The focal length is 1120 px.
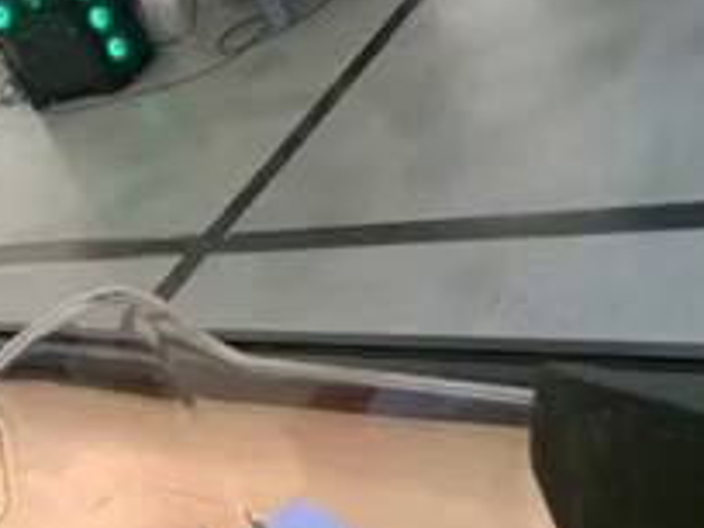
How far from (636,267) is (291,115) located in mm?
1238

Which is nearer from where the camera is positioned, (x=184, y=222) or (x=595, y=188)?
(x=595, y=188)

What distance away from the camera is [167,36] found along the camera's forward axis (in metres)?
3.81

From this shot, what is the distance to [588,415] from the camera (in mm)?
103

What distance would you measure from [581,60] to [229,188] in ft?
2.72

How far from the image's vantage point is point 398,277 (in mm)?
2068

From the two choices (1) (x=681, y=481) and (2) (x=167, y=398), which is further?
(2) (x=167, y=398)

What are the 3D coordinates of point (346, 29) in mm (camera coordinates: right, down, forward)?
(-26, -656, 3166)

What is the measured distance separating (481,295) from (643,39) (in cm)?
80.5

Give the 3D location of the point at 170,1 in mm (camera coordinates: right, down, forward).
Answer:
(-646, -931, 3908)

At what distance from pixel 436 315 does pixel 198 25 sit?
2138 mm

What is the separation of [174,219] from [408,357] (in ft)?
7.54

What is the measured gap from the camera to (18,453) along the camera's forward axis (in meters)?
0.46

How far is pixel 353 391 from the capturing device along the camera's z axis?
0.40 metres

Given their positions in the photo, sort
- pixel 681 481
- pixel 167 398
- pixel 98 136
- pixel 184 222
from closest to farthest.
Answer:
pixel 681 481 < pixel 167 398 < pixel 184 222 < pixel 98 136

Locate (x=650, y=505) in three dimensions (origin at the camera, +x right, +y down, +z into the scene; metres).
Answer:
(0.023, 0.019, 0.094)

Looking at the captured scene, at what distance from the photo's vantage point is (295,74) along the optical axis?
3064mm

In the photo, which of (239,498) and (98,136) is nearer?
(239,498)

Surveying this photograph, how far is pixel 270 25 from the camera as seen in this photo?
3.45 meters

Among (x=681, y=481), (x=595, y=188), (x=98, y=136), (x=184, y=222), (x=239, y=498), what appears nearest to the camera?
(x=681, y=481)

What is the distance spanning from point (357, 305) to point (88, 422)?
5.228ft

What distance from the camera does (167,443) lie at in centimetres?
42.9

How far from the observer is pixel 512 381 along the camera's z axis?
36.5cm
